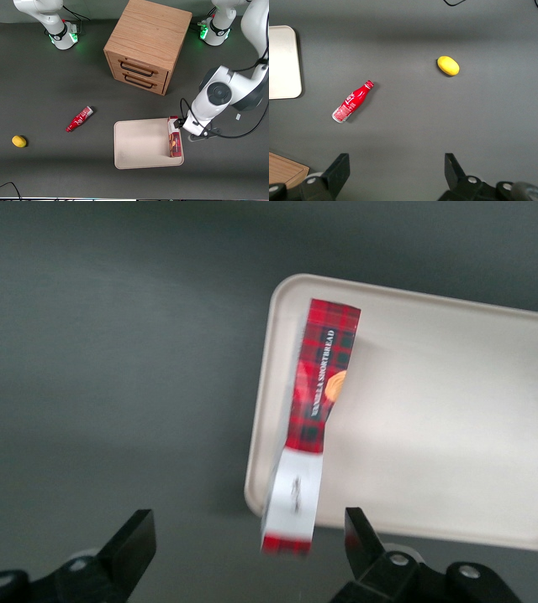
1. Tell me how much farther the gripper must advance to line up with the plaid box near (315, 402). Reply in plain English.
Looking down the gripper's axis, the fingertips are behind the plaid box near (315, 402) by 0.101m.
2. Along the direction of approach, how far does the tray near (437, 418) lie ahead of the tips? Reply in plain English.
The approach depth from the fingertips to the tray near (437, 418) is about 0.216m.
3. Quick one: in the hand's frame, is the plaid box near (315, 402) up or down from the tool line, and how far? Reply in plain English.
In the end effector's frame, the plaid box near (315, 402)'s up/down displacement from the approach line is 0.039m up.
4. Would you need to slide right to line up with the plaid box near (315, 402)? (Y/N)
Y.
5. With respect to the gripper, is the tray near (437, 418) located on the left or on the right? Reply in plain English.
Relative to the end effector, the tray near (437, 418) falls on the right.
